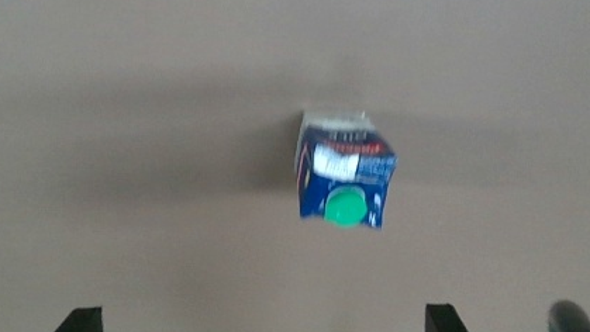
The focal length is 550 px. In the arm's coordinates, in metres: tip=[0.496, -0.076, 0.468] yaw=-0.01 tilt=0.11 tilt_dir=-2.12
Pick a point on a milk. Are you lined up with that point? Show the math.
Milk: at (344, 168)
Where the gripper would land: (310, 81)
Offset right in the picture ≈ 0.032 m
Offset up in the picture ≈ -0.041 m
Picture right, in the arm's axes = (cos(yaw), sin(yaw)) = (cos(-0.01), sin(-0.01)) = (1.000, -0.010)
Picture up, in the arm's axes = (-sin(yaw), cos(yaw)) = (0.010, 1.000)
Move = offset right × picture right + offset up × picture up = 0.032 × (1.000, -0.010) + (-0.041) × (0.010, 1.000) = (0.032, -0.041) m
Goal = tip + move = (0.496, -0.076) + (0.032, -0.041) = (0.528, -0.117) m
Distance to move = √(0.032² + (-0.041)²) = 0.052 m
Lined up (within 0.02 m)? 0.052 ≥ 0.02, so no
